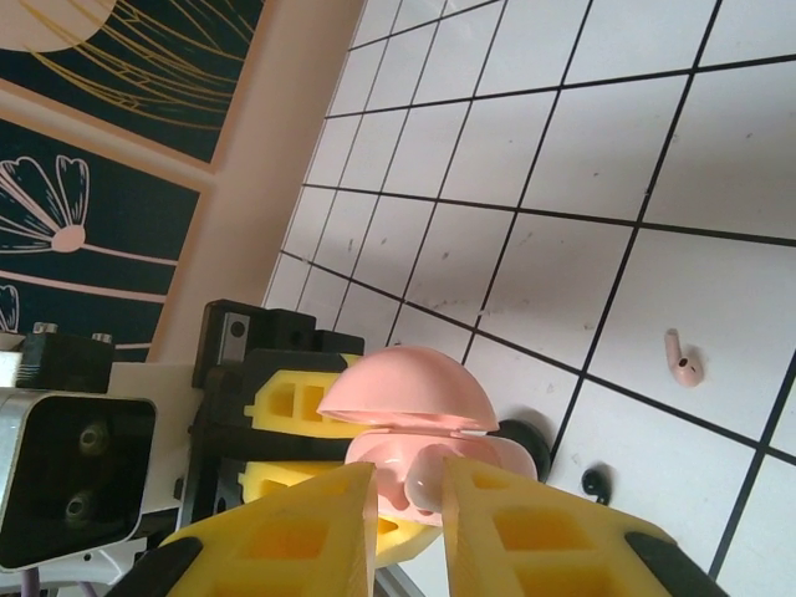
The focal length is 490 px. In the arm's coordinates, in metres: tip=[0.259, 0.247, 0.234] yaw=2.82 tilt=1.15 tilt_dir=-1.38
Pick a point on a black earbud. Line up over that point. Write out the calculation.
Black earbud: pixel (598, 479)
Where the gripper would land: (765, 512)
Gap right in the image ~ -0.077 m
Gap up in the image ~ 0.022 m
Image right, in the arm's axes = (cos(yaw), sin(yaw)) = (cos(2.82), sin(2.82)) = (-0.949, 0.316)
Image up, in the arm's axes = (-sin(yaw), cos(yaw)) = (-0.316, -0.949)
Move = gap right * image right + gap up * image up = -0.077 * (-0.949, 0.316) + 0.022 * (-0.316, -0.949) = (0.066, -0.045) m
Target = tip + move = (0.259, 0.247) + (0.066, -0.045) = (0.325, 0.202) m
Length of the move = sqrt(0.066**2 + (-0.045)**2) = 0.080 m
Already lined up (within 0.02 m)? 0.080 >= 0.02, so no
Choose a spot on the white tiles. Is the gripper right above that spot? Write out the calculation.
White tiles: pixel (746, 149)
Where the gripper would land: (765, 512)
Gap right in the image ~ 0.047 m, ignoring height (the point only appears left of the landing spot because of the viewpoint)
Gap up in the image ~ 0.181 m
Image right, in the arm's axes = (cos(yaw), sin(yaw)) = (cos(2.82), sin(2.82)) = (-0.949, 0.316)
Image up, in the arm's axes = (-sin(yaw), cos(yaw)) = (-0.316, -0.949)
Move = gap right * image right + gap up * image up = 0.047 * (-0.949, 0.316) + 0.181 * (-0.316, -0.949) = (-0.102, -0.157) m
Target = tip + move = (0.259, 0.247) + (-0.102, -0.157) = (0.157, 0.090) m
Length of the move = sqrt((-0.102)**2 + (-0.157)**2) = 0.187 m
Lined up (within 0.02 m)? 0.187 >= 0.02, so no
